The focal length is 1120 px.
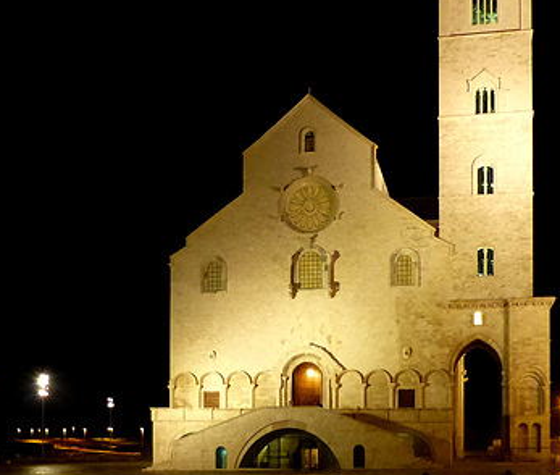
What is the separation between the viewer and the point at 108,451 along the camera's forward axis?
2238 inches

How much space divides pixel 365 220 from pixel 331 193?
1.88 metres

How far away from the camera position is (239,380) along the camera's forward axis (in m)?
47.3

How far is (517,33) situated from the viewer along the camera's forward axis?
4711cm

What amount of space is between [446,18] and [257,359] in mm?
16807

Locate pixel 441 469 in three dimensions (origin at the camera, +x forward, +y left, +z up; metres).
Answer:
(40.51, -5.75, -8.24)

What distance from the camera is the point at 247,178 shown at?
4864cm

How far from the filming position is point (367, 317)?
152ft

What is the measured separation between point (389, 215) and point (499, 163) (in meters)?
5.07

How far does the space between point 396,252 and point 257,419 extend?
9.43 meters

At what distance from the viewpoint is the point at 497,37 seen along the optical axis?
155 ft

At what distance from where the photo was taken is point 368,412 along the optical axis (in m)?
45.0

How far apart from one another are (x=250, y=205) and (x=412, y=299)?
8073 mm

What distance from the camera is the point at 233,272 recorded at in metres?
48.1

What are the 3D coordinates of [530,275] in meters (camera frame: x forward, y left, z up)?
(45.79, -10.18, -1.53)

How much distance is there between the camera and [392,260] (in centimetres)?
4647

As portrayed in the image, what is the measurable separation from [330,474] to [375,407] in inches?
371

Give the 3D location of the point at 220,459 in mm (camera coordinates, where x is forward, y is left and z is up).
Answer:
(42153, 2228, -8247)
